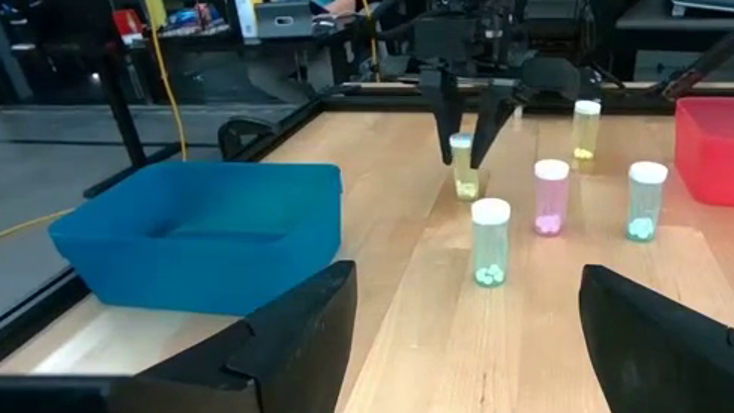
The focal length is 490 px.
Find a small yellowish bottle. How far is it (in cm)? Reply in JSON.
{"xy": [587, 147], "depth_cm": 54.9}
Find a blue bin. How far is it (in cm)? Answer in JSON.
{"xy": [243, 248], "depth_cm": 31.0}
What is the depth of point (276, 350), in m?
0.066
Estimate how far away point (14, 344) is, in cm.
32.4
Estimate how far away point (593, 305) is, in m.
0.097
